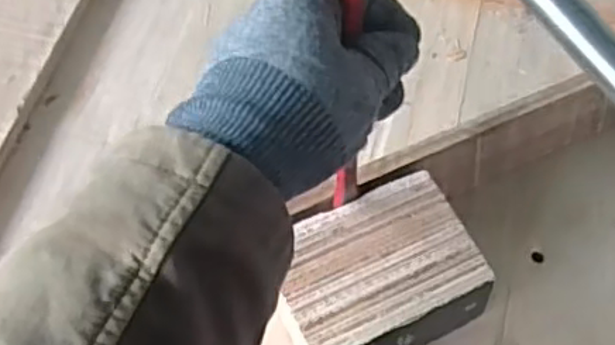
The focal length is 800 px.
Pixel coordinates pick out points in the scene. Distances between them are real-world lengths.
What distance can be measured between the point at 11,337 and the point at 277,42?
0.15 metres

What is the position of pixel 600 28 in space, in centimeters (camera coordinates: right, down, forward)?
(9.5, -4.7, 25.0)

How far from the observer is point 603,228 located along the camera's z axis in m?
0.55

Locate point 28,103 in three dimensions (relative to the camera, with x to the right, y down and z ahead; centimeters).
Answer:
(-20.2, -5.0, 61.6)

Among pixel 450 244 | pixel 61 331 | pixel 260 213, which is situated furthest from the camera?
pixel 450 244

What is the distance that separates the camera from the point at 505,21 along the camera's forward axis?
2.150 feet

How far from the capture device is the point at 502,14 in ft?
2.16

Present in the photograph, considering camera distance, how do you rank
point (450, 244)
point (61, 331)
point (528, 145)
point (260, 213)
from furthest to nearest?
point (528, 145) → point (450, 244) → point (260, 213) → point (61, 331)

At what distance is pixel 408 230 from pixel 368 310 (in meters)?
0.06

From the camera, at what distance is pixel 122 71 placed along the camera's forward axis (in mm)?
645

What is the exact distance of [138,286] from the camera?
29.0 centimetres

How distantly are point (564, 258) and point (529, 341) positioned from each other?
0.228ft

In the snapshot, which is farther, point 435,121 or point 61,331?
point 435,121

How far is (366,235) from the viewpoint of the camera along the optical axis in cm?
48.2

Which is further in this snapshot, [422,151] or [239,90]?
[422,151]

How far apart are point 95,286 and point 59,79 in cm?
38.0

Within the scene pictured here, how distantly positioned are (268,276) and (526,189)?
0.963 ft

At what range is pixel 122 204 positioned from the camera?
11.90 inches

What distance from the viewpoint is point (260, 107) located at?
33.3 centimetres

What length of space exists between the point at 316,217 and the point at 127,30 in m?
0.27

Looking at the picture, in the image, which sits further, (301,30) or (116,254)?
(301,30)

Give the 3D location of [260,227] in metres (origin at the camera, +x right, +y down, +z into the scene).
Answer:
(-0.018, 0.022, 0.322)

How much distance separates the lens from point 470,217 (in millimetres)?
551
